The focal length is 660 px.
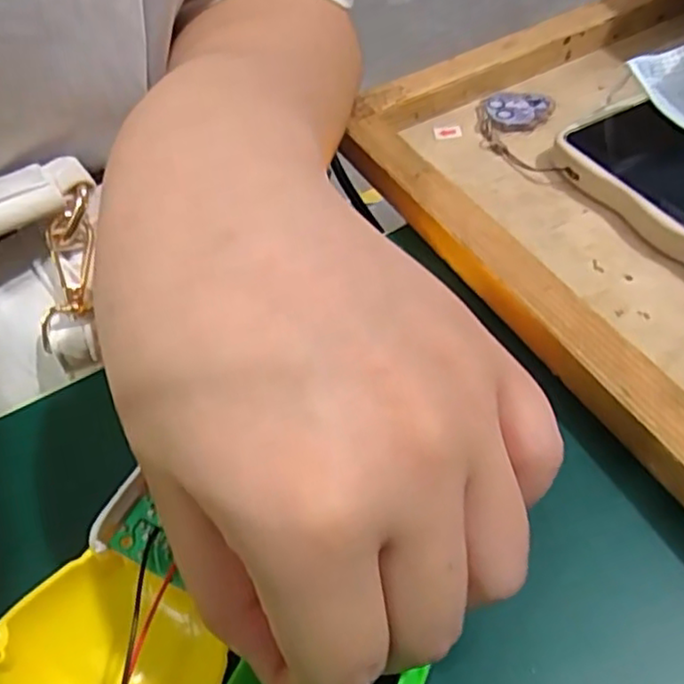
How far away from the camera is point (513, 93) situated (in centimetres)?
31.6

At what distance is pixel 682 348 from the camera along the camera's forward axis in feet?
0.709

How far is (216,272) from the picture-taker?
0.393 ft

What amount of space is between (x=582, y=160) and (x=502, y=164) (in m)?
0.034

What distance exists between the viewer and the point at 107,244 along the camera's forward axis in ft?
0.433

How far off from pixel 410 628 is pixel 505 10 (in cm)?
214.1

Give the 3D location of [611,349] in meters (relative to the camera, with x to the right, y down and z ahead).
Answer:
(0.081, 0.002, 0.200)

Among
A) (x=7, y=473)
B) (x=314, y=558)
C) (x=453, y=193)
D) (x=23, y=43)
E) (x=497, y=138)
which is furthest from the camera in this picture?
(x=497, y=138)

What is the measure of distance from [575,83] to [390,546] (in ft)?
0.925

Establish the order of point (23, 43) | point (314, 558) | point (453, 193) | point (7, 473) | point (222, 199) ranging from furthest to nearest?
point (453, 193), point (7, 473), point (23, 43), point (222, 199), point (314, 558)

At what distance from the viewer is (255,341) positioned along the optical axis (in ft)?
0.369

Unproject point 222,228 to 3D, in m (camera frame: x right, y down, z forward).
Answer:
(-0.022, -0.021, 0.124)

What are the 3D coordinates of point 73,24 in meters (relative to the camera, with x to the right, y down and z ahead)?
(-0.080, -0.094, 0.197)

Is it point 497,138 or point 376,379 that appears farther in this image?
point 497,138

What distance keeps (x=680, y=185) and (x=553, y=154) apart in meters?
0.052

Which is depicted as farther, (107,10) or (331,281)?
(107,10)

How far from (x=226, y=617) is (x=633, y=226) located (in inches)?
7.85

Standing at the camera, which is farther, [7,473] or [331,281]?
[7,473]

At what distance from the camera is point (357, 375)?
113 mm

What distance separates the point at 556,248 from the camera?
0.249m

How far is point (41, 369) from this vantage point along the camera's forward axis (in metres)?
0.238

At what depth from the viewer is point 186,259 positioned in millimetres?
122
